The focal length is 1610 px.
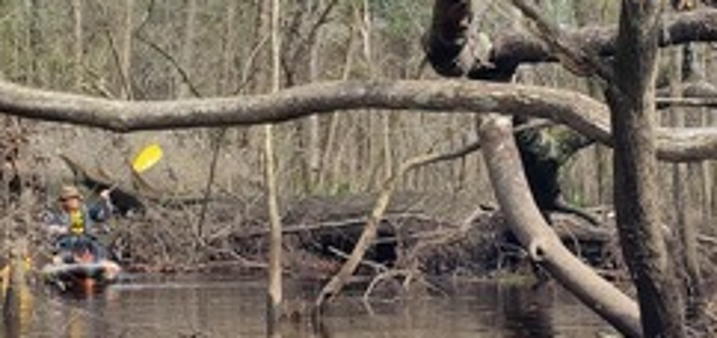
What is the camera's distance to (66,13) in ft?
116

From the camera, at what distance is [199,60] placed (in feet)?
131

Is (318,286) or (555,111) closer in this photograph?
(555,111)

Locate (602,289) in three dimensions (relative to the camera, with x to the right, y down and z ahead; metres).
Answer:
(2.15, 1.06, 14.29)

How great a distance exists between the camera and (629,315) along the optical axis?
559 inches

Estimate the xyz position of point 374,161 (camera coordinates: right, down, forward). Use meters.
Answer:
(0.36, -0.16, 36.08)

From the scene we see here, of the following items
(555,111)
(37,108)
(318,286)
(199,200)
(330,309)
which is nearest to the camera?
(555,111)

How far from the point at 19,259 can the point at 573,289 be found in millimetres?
8946

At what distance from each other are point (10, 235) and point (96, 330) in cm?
340

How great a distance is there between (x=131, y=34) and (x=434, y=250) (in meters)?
10.7

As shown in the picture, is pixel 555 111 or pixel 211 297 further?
pixel 211 297

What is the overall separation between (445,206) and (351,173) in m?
12.8

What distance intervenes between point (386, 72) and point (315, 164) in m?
4.86

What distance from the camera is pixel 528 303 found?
69.7ft

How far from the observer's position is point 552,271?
14.5m

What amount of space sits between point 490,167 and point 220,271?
43.5 ft

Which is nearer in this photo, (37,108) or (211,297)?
(37,108)

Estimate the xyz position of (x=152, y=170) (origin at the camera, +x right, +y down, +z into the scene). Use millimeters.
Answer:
(-4026, 29, 31374)

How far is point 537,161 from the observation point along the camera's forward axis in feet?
68.9

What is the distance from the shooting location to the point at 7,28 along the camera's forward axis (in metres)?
31.4

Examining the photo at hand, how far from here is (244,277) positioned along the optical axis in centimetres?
2726

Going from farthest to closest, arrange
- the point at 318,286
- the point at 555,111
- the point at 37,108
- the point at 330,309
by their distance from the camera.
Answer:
1. the point at 318,286
2. the point at 330,309
3. the point at 37,108
4. the point at 555,111

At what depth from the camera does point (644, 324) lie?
41.1 feet
